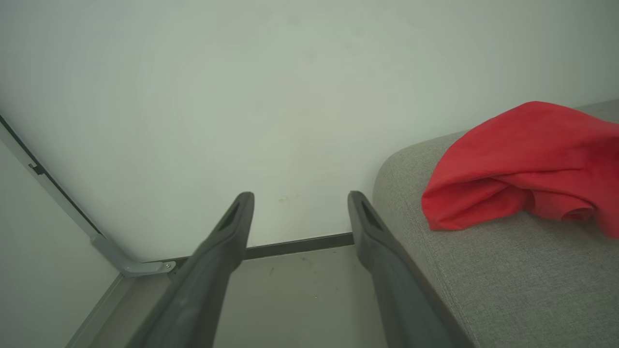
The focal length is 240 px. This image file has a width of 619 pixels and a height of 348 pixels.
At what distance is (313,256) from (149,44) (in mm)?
656

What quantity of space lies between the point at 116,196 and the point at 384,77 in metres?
0.790

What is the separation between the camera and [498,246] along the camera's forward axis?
229 mm

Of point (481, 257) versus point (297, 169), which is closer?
point (481, 257)

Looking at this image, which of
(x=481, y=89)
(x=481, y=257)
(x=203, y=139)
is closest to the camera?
(x=481, y=257)

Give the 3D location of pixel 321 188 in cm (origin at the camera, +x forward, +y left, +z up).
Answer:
(62.0, -3.0, 0.8)

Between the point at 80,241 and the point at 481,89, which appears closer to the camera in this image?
the point at 481,89

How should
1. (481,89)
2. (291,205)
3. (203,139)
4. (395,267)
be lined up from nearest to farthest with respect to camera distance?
1. (395,267)
2. (481,89)
3. (203,139)
4. (291,205)

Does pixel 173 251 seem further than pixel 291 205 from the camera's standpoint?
Yes

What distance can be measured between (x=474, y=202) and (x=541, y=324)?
118mm

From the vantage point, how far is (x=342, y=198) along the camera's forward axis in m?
0.633

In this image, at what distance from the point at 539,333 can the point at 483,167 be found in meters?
0.146

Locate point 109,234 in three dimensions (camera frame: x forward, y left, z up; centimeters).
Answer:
(77.1, 67.6, -14.4)

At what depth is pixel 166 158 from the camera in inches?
23.64

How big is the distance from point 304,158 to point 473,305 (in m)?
0.440

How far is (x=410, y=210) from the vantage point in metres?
0.335

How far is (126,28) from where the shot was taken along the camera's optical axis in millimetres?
439

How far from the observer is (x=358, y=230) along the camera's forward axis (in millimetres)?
93

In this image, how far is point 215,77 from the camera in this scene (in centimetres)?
48.3

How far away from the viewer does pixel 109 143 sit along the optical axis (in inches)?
23.06

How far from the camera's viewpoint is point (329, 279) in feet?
2.141

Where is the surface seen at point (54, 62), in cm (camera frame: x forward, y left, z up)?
(48.0, 56.3, 28.6)

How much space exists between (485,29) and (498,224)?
0.369 meters
